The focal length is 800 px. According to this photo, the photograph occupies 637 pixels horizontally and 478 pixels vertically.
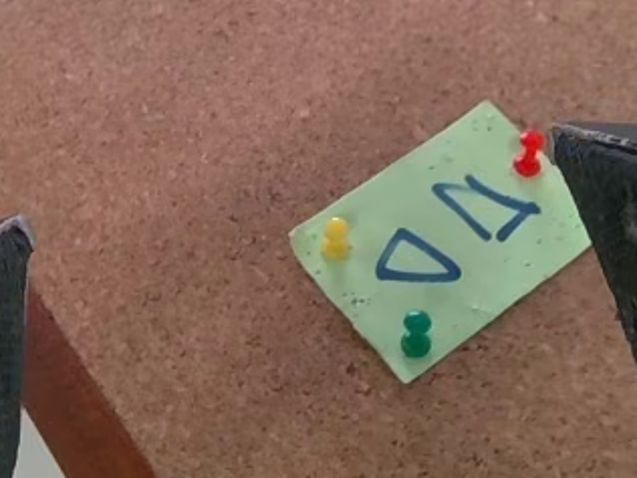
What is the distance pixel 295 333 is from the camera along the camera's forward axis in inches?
8.48

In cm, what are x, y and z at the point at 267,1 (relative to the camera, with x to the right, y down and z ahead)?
(-1.7, -8.2, 26.7)

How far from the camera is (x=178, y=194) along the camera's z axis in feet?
0.76

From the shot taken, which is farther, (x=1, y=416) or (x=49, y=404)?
(x=49, y=404)

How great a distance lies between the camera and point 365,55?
25.8cm

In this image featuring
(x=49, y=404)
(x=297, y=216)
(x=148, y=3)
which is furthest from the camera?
(x=148, y=3)

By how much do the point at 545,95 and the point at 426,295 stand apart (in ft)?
0.26

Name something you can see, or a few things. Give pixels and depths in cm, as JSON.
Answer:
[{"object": "green pushpin", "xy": [416, 329], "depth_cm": 21.4}, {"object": "green note", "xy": [440, 239], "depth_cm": 22.9}, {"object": "red pushpin", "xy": [527, 152], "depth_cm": 24.0}, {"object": "yellow pushpin", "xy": [337, 239], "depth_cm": 22.5}]

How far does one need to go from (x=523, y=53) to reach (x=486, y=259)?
76mm

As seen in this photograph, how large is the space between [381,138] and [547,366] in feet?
0.26

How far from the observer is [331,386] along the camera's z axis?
210 millimetres

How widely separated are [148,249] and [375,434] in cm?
7.9

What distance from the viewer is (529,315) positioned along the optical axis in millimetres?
221

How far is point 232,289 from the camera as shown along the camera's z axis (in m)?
0.22

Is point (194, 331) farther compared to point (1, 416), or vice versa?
point (194, 331)

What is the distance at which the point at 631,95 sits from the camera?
255 mm

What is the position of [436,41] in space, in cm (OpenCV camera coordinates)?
(3.8, -6.5, 26.1)

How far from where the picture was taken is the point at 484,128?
246mm
